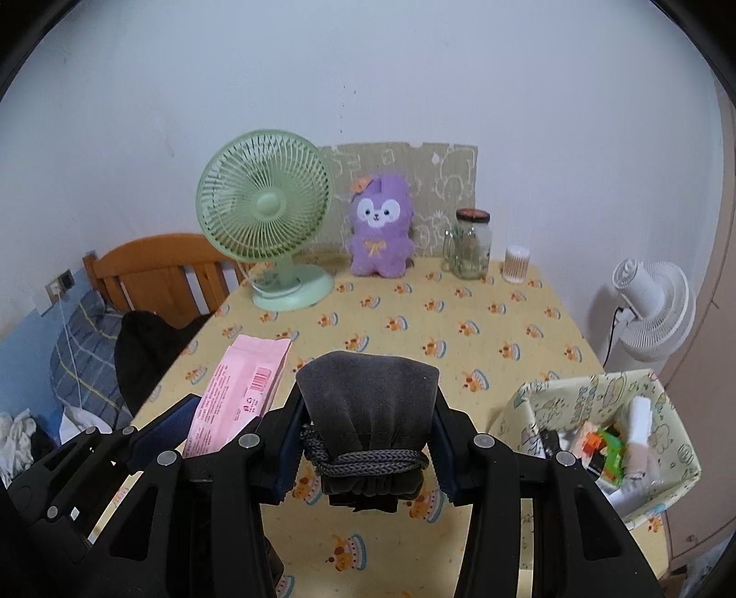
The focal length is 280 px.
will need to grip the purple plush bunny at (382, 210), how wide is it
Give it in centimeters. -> I'd estimate 12.0 centimeters.
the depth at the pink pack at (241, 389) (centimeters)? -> 13.2 centimeters or so.
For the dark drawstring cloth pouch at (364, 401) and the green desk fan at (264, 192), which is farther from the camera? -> The green desk fan is the more distant one.
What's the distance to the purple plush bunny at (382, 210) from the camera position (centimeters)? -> It's roughly 55.5 centimeters from the lens.
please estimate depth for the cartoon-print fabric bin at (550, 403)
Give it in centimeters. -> 21.7 centimeters or so.
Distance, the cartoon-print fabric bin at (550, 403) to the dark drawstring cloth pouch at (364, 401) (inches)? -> 8.7 inches or so.
